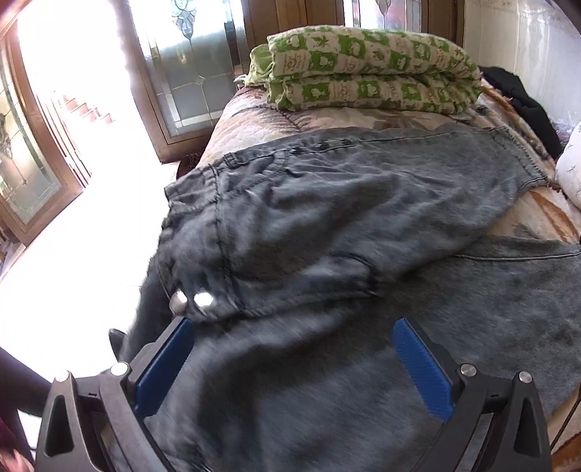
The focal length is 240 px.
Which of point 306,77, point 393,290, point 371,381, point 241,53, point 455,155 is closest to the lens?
point 371,381

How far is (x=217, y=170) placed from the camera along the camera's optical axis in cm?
25.8

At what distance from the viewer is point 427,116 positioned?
36.1 centimetres

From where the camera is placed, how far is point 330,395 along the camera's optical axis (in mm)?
107

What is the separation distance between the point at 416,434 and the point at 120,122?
3556 mm

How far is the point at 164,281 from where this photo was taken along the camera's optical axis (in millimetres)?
168

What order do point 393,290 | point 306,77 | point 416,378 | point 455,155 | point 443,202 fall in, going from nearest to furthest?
1. point 416,378
2. point 393,290
3. point 443,202
4. point 455,155
5. point 306,77

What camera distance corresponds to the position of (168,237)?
0.620 ft

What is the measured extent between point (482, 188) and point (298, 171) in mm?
223

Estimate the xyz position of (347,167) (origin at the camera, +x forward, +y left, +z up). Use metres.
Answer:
(0.237, -0.059, 0.071)

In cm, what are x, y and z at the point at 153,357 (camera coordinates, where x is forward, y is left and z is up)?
(7.0, 5.1, -4.4)

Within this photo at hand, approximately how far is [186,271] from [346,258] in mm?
114

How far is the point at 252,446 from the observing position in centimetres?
8.5

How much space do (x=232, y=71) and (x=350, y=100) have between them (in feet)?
2.682

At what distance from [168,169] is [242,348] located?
1.278 m

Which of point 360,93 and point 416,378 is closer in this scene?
point 416,378

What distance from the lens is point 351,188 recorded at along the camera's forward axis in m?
0.179

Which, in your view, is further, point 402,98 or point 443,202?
point 402,98

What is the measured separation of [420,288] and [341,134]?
0.215 meters

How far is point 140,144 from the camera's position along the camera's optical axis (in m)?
1.496

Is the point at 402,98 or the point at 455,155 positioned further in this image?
the point at 402,98

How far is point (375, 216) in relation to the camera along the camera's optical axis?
0.170 metres

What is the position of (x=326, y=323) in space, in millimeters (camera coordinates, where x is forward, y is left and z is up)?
(127, -20, -49)
